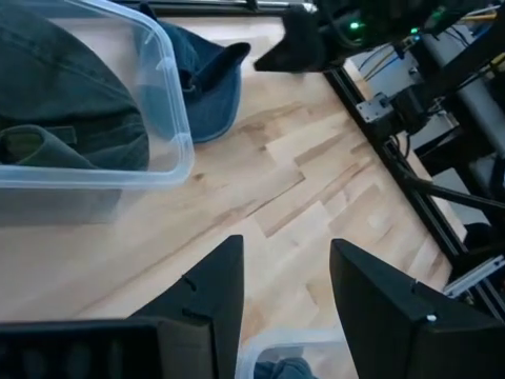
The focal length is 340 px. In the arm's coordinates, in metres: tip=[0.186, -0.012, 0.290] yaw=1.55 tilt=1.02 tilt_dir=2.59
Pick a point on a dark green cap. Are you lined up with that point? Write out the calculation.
Dark green cap: pixel (37, 105)
Spot straight below the gripper: (68, 326)
Error right in the picture ≈ -0.082 m
Error up in the picture ≈ 0.167 m
Picture right, in the arm's axes = (cos(yaw), sin(yaw)) = (cos(1.55), sin(1.55)) = (0.021, 1.000)
Picture up, in the arm's axes = (-sin(yaw), cos(yaw)) = (-1.000, 0.021)
Move = error right · picture right + error up · picture up = -0.082 · (0.021, 1.000) + 0.167 · (-1.000, 0.021) = (-0.169, -0.078) m
New position = tip + move = (0.186, -0.012) + (-0.169, -0.078) = (0.017, -0.090) m
Length of the move = √((-0.169)² + (-0.078)²) = 0.186 m
Lined up (within 0.02 m)? 0.186 ≥ 0.02, so no
